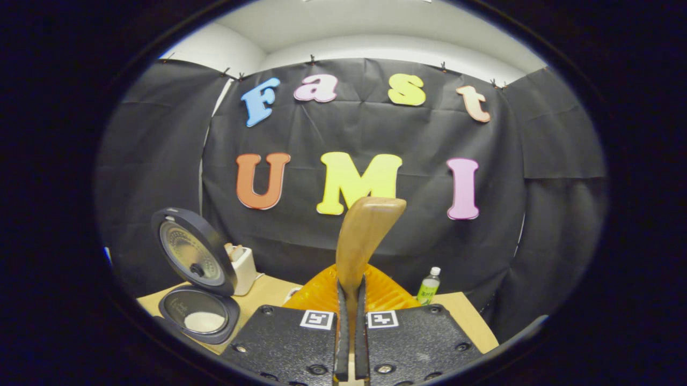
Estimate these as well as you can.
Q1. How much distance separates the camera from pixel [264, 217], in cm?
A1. 73.0 centimetres

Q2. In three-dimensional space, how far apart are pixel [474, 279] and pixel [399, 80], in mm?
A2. 1274 millimetres

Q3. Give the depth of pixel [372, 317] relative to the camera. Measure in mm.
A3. 60 millimetres

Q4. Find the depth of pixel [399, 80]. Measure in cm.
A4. 68.7 centimetres

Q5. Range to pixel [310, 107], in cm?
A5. 72.9 centimetres

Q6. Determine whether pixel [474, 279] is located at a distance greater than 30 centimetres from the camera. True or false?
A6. true

